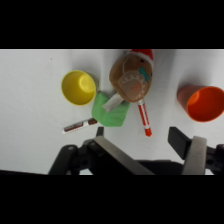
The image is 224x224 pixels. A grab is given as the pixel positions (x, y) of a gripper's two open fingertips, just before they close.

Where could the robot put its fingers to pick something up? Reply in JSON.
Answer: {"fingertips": [[73, 68], [91, 103]]}

